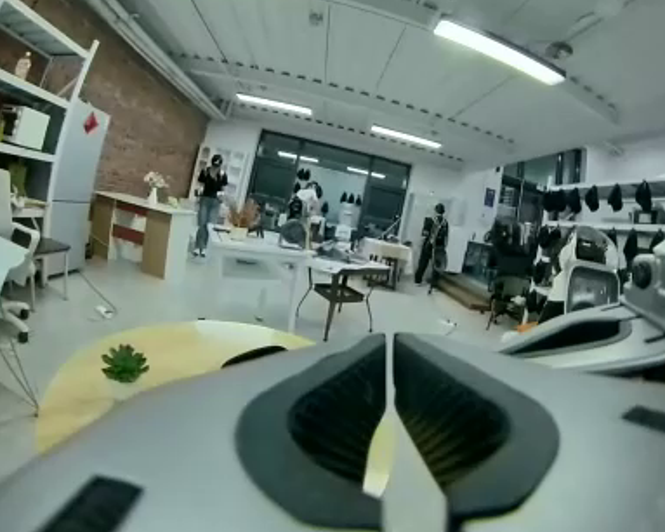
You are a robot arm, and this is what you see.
Distance of the spot at pixel (x=195, y=315) from the lens?
2.2 m or so.
Distance of the spot at pixel (x=579, y=91) from the lens?
1.5 m or so.
Distance of the spot at pixel (x=447, y=53) from the lens?
1.8 m or so.
Distance of the spot at pixel (x=276, y=13) from the lens?
1.8 m or so.
Distance of the spot at pixel (x=473, y=192) from the lens?
4.1 m or so.
Distance of the spot at pixel (x=412, y=324) from the lens?
2.9 m or so.
Quick check: how far is the spot at pixel (x=292, y=54) from the spot at pixel (x=412, y=324)?
Close to 3.5 m.
Guess how far the spot at pixel (x=292, y=54) is from the lens.
Its depth is about 2.6 m.
